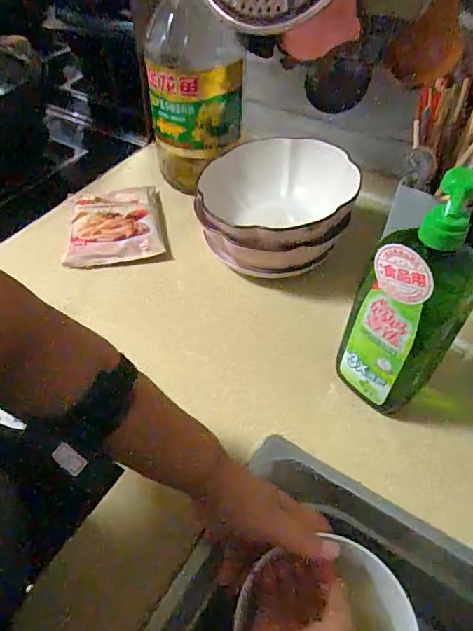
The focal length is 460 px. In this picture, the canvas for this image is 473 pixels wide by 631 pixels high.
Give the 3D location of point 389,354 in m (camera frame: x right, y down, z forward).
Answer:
(0.151, 0.038, 0.461)

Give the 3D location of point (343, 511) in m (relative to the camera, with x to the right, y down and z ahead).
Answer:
(0.107, 0.198, 0.477)

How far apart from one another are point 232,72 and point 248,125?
262 mm

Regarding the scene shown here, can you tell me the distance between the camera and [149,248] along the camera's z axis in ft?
2.25

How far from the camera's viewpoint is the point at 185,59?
72.3 cm

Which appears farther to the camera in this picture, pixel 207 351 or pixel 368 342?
pixel 207 351

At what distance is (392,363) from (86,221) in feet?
1.62

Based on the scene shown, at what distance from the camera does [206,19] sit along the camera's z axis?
622mm

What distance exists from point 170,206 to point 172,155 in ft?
0.28

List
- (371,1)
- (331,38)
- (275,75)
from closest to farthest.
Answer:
(371,1), (331,38), (275,75)

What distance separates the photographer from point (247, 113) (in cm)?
87.0

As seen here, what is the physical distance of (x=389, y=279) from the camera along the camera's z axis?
1.341 feet

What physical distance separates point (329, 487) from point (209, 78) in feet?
1.89

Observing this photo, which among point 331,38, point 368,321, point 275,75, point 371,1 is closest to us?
point 368,321

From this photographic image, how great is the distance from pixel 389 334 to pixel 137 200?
47.8cm

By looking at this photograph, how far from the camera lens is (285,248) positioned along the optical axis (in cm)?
58.2

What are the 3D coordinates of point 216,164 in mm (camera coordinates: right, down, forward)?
(-30, -226, 670)

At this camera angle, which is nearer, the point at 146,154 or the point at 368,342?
the point at 368,342

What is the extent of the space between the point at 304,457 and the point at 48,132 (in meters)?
0.75

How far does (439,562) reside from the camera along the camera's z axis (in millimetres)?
449

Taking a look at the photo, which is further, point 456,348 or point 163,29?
point 163,29

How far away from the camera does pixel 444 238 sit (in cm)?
38.0

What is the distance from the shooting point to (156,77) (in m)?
0.66
